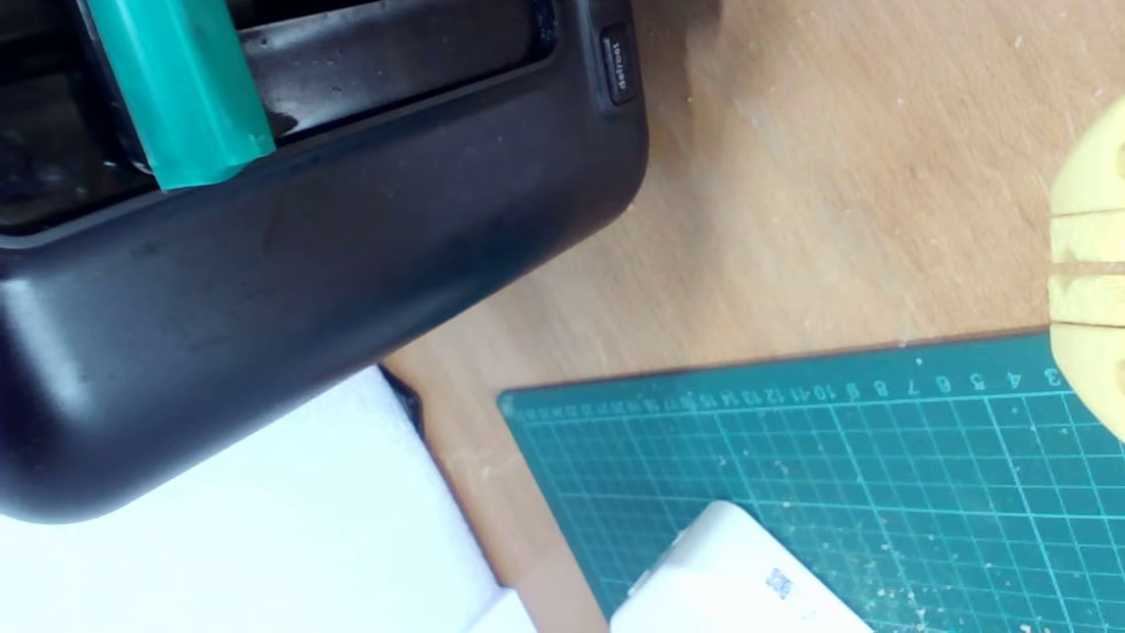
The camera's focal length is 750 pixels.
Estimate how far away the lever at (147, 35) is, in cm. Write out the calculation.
Actual span ≈ 2.9 cm
Endpoints: (99, 53), (227, 8)
Span in the image = √((227 − 99)² + (53 − 8)²) = 136 px
Distance = focal length × actual span ÷ span in the image = 750 × 2.9 ÷ 136 = 16.0 cm
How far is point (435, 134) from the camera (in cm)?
23.4
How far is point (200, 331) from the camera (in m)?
0.193
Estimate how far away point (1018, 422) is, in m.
0.316
